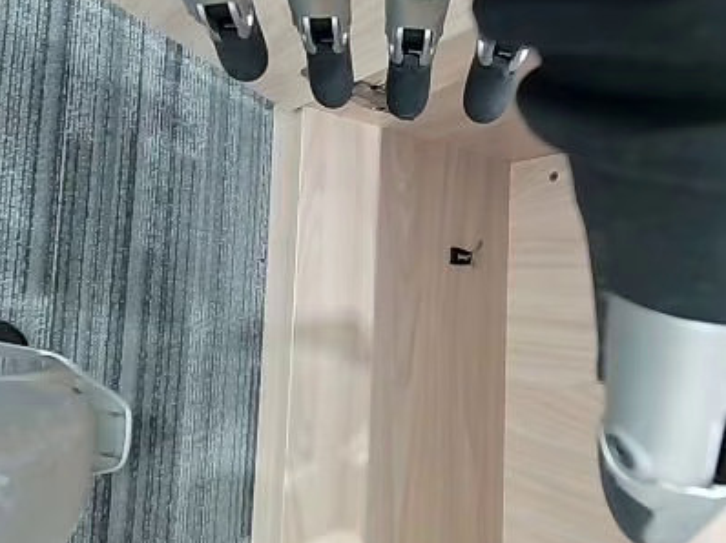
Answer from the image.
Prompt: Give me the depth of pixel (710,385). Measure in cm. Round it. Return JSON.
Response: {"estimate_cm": 7}

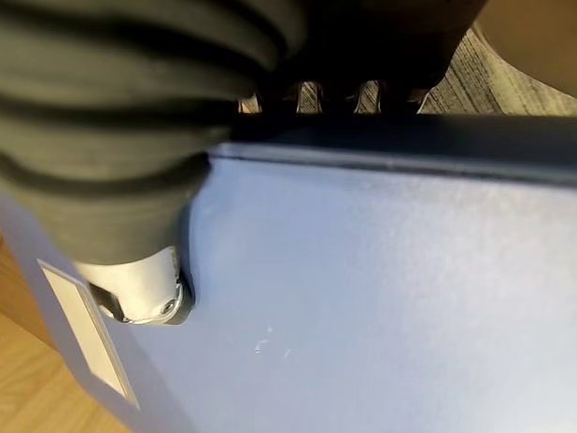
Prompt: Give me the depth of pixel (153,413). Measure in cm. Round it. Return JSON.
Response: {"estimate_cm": 17}

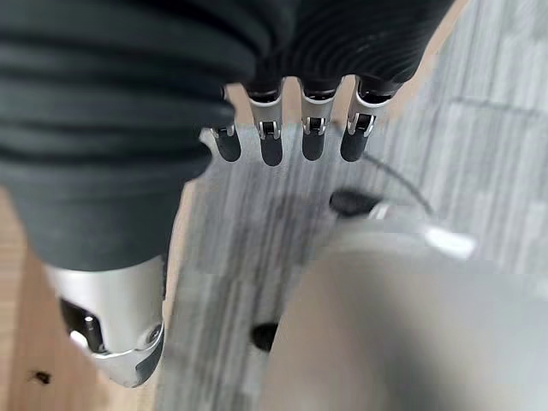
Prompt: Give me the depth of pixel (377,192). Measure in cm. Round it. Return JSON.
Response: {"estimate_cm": 58}

